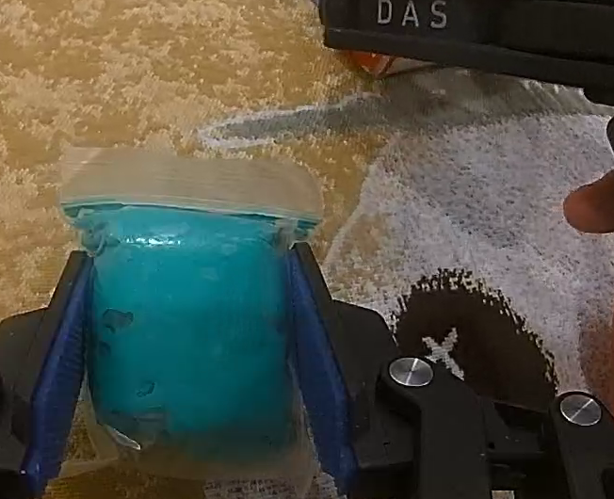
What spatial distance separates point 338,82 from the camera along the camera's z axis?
0.634 feet

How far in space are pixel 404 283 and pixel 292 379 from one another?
0.059m

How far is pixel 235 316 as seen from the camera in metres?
0.107

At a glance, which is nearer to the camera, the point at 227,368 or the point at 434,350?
the point at 227,368

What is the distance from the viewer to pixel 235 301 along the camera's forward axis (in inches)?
4.26

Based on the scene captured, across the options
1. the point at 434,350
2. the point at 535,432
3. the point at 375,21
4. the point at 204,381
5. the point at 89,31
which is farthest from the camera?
the point at 89,31

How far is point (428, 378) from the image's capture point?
3.25 inches

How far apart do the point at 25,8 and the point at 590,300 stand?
21.7 cm

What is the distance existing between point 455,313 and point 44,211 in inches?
4.51

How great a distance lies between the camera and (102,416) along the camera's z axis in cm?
10.6

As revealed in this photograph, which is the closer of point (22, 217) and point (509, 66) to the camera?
point (509, 66)

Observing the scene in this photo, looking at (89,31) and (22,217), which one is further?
(89,31)

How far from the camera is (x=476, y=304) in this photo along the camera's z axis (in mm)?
163

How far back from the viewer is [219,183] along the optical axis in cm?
12.8

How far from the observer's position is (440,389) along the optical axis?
8.1 cm

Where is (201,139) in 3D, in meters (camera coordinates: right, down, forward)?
(-0.031, -0.032, 0.165)

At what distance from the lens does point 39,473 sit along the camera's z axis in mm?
67

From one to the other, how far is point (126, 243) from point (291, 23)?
0.428ft

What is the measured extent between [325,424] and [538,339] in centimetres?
10.3

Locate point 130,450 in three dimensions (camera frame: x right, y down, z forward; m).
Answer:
(-0.034, 0.043, 0.111)

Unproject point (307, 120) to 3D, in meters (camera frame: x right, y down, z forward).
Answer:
(0.000, -0.041, 0.181)

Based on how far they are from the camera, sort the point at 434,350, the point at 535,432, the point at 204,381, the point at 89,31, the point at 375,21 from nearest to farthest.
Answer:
the point at 535,432 → the point at 204,381 → the point at 375,21 → the point at 434,350 → the point at 89,31

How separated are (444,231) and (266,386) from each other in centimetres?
8.7
